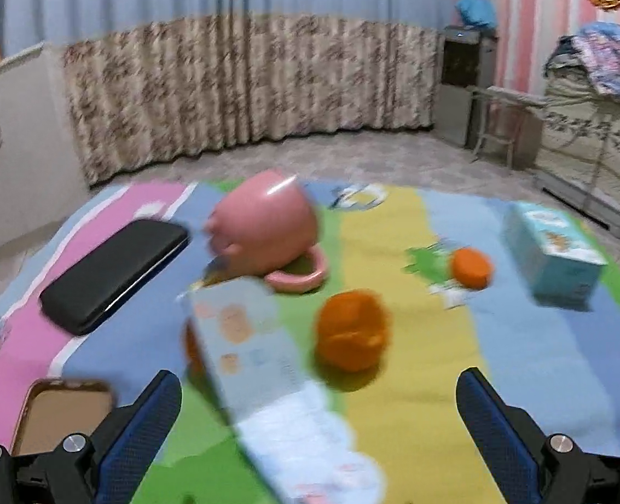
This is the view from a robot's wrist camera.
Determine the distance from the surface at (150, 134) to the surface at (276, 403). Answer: It's about 216.7 cm.
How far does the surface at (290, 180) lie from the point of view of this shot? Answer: I'd estimate 25.7 cm.
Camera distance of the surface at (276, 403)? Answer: About 16.9 cm from the camera.
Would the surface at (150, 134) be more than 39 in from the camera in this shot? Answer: Yes
